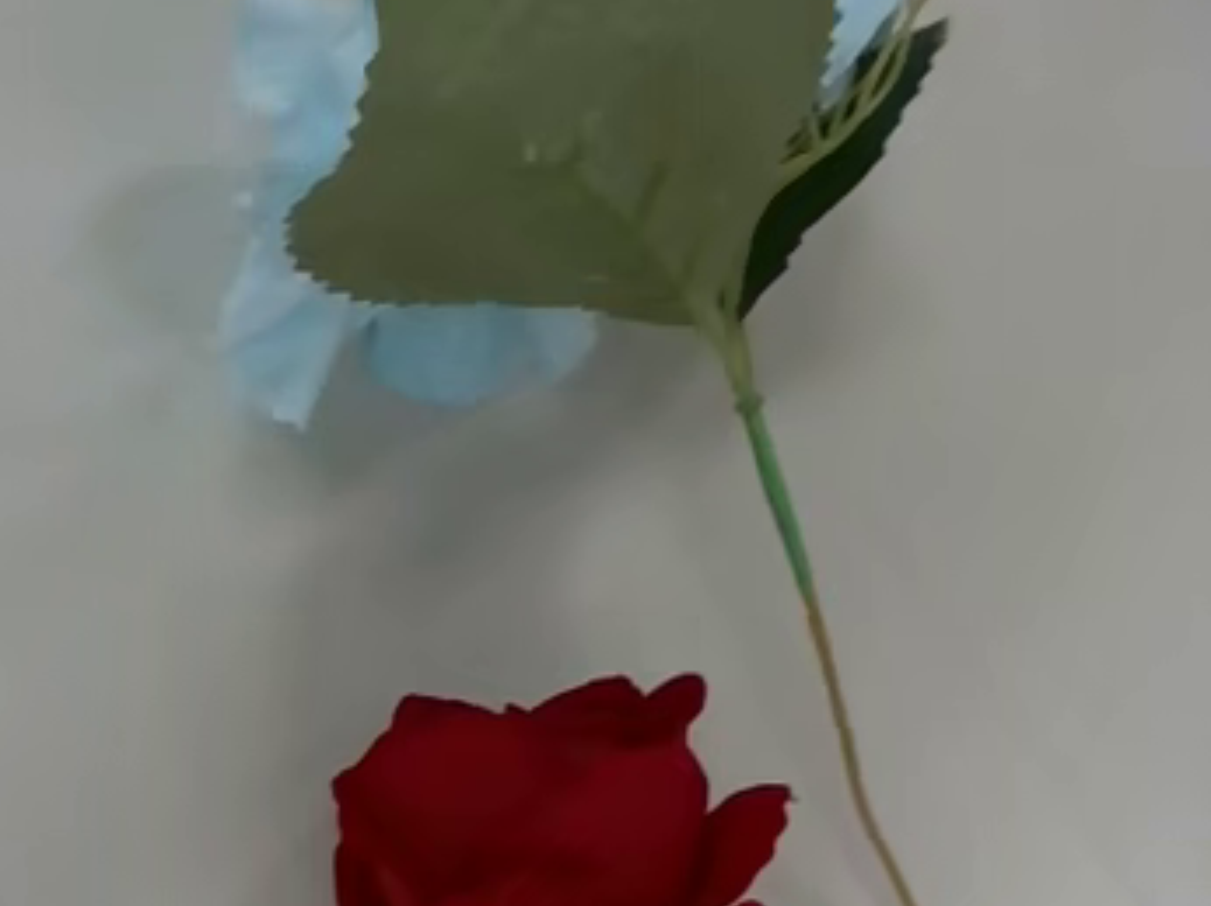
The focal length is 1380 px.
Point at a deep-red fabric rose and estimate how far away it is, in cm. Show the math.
Position in the image: (477, 890)
Edge pixels: (338, 905), (763, 862)
Apparent span = √((763 − 338)² + (905 − 862)²) = 427 px
Real span ≈ 7.5 cm
Depth = focal length × real span / apparent span = 1380 × 7.5 / 427 = 24.2 cm
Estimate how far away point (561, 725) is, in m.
0.236
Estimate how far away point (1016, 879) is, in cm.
36.0
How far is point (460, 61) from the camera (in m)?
0.174
